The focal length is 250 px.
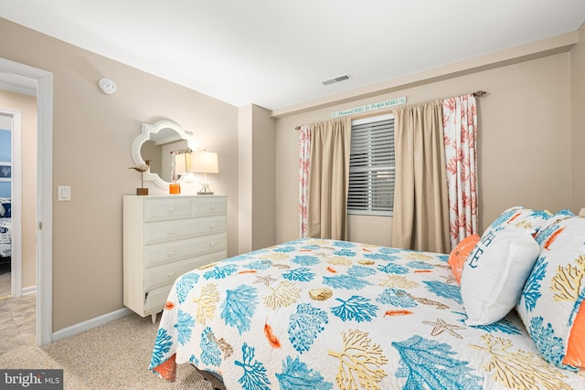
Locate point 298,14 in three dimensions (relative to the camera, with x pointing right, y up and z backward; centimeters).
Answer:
(4, 136, -189)

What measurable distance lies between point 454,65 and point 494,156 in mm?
1022

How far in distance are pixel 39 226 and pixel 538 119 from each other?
14.6 ft

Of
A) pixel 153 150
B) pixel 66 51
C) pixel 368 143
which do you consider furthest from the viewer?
pixel 368 143

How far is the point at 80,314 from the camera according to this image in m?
2.24

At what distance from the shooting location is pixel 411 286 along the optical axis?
1350mm

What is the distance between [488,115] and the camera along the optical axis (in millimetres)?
2555

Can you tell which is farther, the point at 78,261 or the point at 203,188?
the point at 203,188

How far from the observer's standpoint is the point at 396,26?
2043 mm

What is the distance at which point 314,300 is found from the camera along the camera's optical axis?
3.88 ft

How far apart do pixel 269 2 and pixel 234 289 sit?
192 cm

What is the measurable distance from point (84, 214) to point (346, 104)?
3.21 metres

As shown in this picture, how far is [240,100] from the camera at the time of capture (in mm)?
3600

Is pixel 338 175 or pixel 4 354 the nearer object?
pixel 4 354

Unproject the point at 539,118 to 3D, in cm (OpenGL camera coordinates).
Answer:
(229, 71, -232)

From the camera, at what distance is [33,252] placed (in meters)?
3.04

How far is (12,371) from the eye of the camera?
168 centimetres

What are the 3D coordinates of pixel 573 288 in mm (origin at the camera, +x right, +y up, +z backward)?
(826, -274, -738)

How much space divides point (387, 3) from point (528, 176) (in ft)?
6.75

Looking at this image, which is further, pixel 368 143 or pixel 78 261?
pixel 368 143

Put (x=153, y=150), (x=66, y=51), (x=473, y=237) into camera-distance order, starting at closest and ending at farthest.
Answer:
1. (x=473, y=237)
2. (x=66, y=51)
3. (x=153, y=150)

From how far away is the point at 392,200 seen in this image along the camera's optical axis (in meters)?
3.17

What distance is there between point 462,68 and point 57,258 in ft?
13.7
